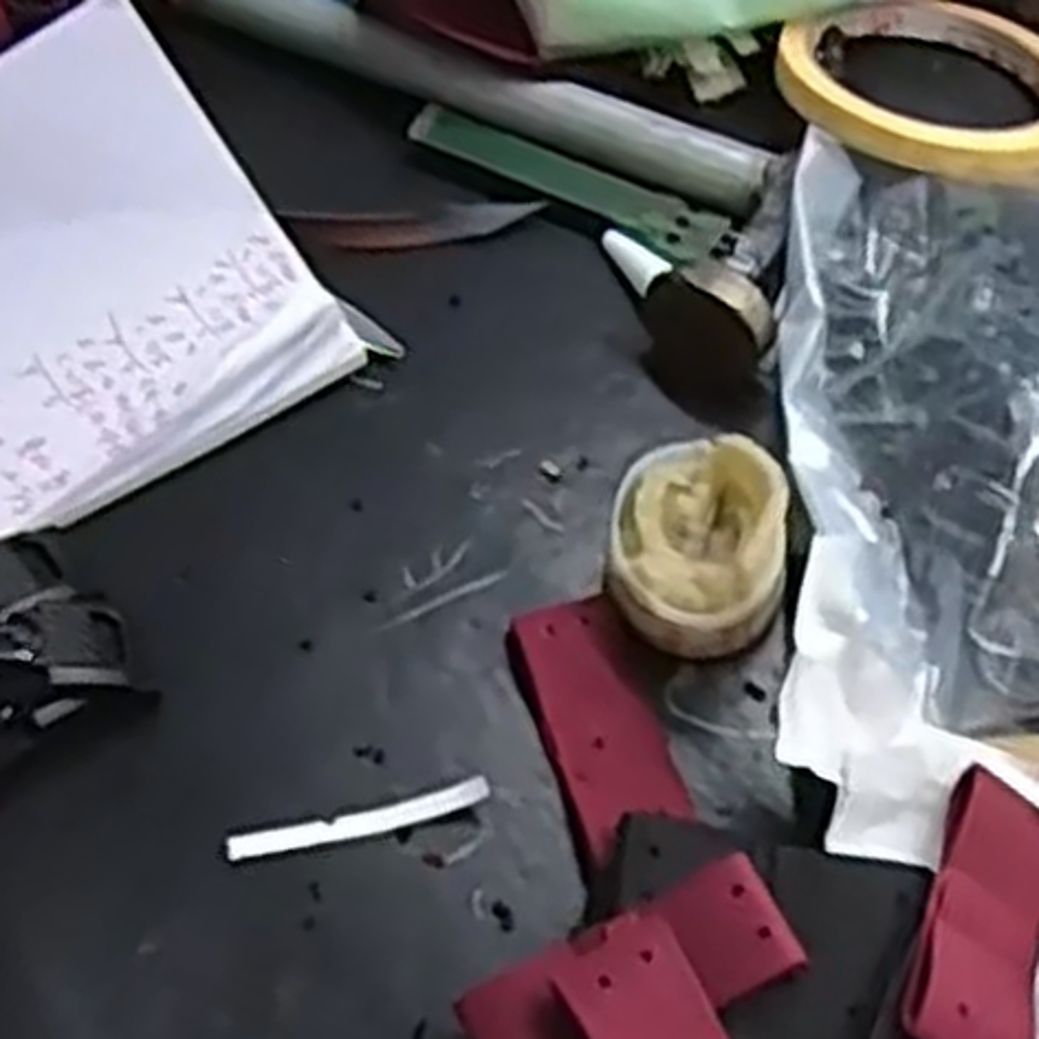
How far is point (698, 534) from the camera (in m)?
0.365
